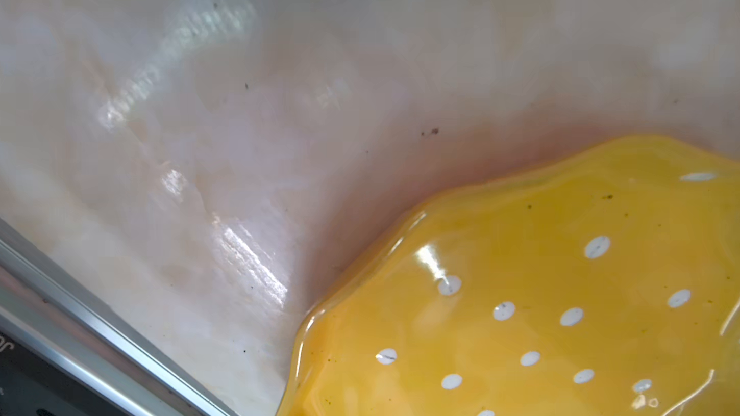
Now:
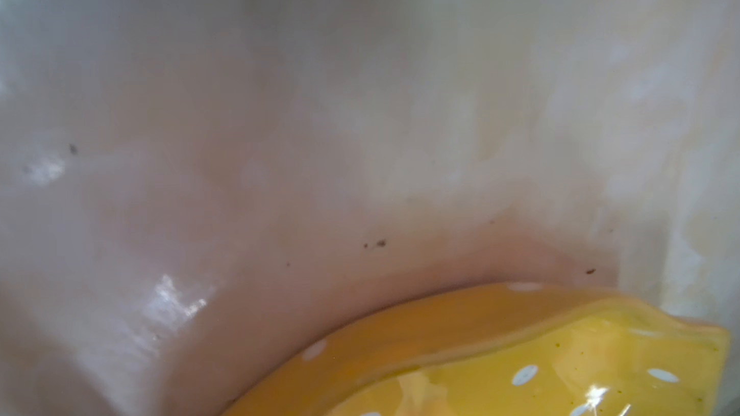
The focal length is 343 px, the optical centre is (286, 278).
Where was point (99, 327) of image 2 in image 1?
[254, 202]
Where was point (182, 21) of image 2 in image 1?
[297, 7]
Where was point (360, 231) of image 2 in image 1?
[416, 124]
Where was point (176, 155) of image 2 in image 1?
[295, 83]
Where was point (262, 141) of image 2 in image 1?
[343, 67]
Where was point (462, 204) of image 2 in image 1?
[499, 94]
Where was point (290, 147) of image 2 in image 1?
[360, 68]
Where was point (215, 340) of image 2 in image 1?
[321, 215]
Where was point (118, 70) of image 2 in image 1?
[267, 40]
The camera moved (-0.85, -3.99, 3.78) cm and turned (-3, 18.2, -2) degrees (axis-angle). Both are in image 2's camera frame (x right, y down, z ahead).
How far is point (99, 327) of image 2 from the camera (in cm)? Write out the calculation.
Match in image 1: (254, 202)
Lens distortion: small
Without the rotation = (254, 202) rotated by (3, -18.2, 2) degrees = (139, 172)
Parallax in y = 172 − 327 = -155 px
Pixels from centre = 172 − 278 = -106 px
Depth = (focal length × move down − pixels from centre × move ahead) ÷ parallax = (343 × (-3.99) − (-106) × 3.78) ÷ (-155) = (-1368.57 − (-400.68)) ÷ (-155) = -967.89 ÷ (-155) = 6.2 cm
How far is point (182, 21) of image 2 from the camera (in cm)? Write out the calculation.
Match in image 1: (297, 7)
Lens distortion: small, but non-square pixels can throw off triangulation
Depth by eye ≈ 4.6 cm
